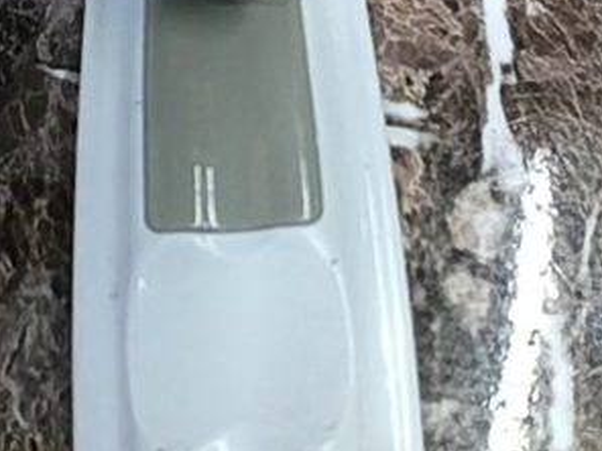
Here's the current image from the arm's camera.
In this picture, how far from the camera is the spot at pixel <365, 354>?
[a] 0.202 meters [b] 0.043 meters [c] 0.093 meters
[c]
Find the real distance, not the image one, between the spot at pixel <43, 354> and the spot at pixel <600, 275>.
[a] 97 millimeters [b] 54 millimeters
[a]
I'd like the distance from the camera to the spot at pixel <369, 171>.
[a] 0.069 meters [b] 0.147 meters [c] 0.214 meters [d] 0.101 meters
[d]
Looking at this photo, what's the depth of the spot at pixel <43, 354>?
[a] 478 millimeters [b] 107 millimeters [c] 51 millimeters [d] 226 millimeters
[b]
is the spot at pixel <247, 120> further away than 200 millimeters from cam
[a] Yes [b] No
[b]
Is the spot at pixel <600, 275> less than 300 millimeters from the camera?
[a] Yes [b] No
[a]
